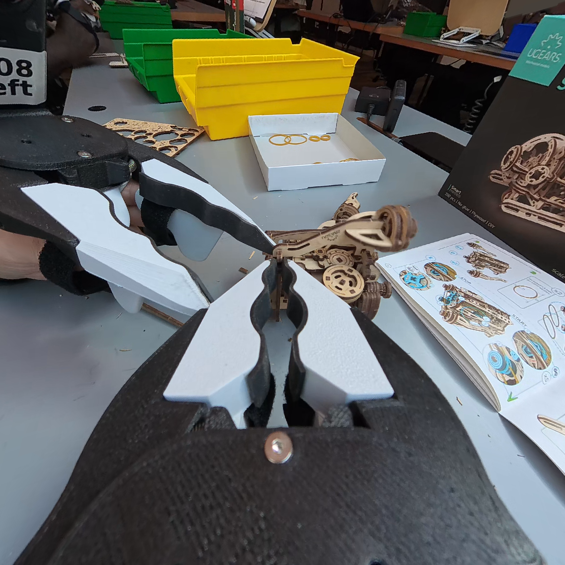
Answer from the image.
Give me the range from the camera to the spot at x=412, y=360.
I'd estimate 7.4 cm.
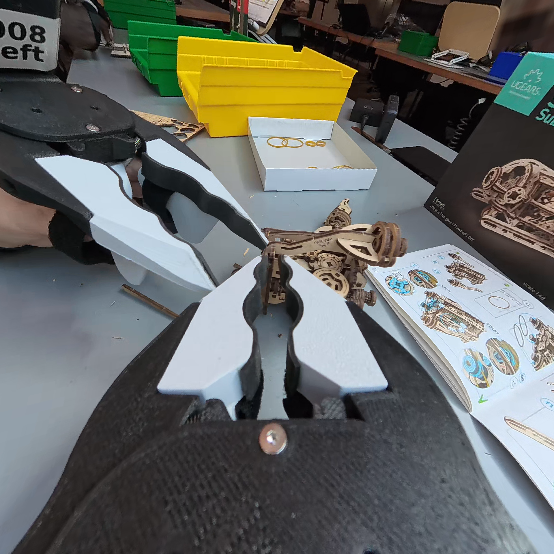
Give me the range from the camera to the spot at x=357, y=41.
I'd estimate 177.6 cm.
